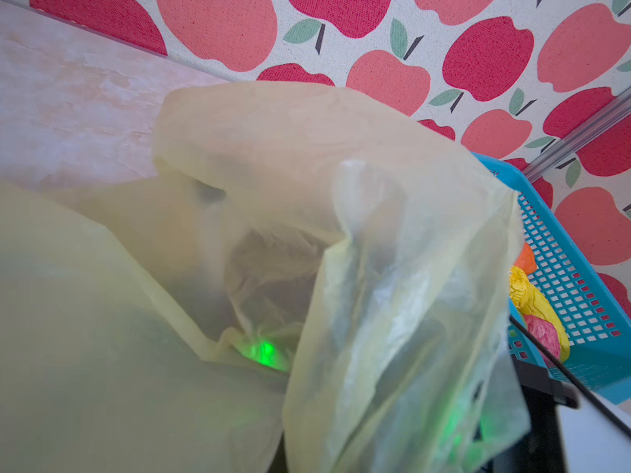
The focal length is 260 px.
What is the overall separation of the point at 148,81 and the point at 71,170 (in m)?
0.189

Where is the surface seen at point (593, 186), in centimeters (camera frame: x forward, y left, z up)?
(65.3, -68.6, 11.6)

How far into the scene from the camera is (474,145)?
27.55 inches

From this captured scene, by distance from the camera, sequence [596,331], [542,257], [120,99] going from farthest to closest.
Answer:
[542,257]
[596,331]
[120,99]

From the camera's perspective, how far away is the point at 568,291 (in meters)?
0.430

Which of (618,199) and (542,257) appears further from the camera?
(618,199)

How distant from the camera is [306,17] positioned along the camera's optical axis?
443 mm

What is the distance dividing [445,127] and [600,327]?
18.22 inches

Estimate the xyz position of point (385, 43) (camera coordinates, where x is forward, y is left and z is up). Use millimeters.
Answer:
(488, -131, 337)

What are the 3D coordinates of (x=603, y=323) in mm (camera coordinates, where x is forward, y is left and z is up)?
(396, -427, -120)

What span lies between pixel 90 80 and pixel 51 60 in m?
0.049

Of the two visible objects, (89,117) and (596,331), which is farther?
(596,331)

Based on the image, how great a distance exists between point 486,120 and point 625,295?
469mm

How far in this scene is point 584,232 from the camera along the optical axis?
0.659 metres

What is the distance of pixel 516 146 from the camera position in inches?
28.07

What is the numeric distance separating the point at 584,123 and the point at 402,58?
53.4cm

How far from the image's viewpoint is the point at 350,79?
0.532 metres

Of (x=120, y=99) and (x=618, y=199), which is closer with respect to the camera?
(x=120, y=99)

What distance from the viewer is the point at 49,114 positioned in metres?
0.304

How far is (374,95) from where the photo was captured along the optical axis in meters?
0.563

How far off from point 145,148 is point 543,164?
3.123 ft

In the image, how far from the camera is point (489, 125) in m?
0.654

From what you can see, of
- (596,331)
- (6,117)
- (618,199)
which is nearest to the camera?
(6,117)
